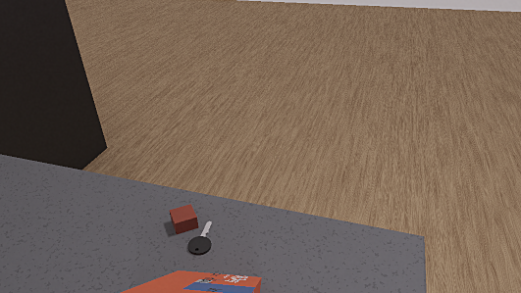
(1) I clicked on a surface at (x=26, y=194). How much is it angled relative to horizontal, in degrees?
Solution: 0
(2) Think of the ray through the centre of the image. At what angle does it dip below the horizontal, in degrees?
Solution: 32
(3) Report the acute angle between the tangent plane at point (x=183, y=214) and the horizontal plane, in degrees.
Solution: 0
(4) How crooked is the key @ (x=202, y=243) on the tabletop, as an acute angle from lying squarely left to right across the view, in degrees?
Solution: 84
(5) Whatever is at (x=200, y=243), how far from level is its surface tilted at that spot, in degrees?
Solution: 1
